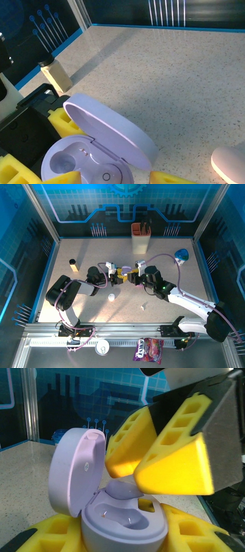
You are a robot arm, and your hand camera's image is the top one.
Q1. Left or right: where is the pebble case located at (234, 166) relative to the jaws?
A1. right

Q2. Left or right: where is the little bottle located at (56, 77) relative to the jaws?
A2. left

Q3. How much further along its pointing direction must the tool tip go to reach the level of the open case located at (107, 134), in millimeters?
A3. 26

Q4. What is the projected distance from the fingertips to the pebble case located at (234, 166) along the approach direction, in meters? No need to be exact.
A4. 0.12

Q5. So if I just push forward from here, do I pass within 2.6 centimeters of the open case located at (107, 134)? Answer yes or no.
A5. yes

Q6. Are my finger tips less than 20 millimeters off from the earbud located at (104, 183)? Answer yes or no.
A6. yes

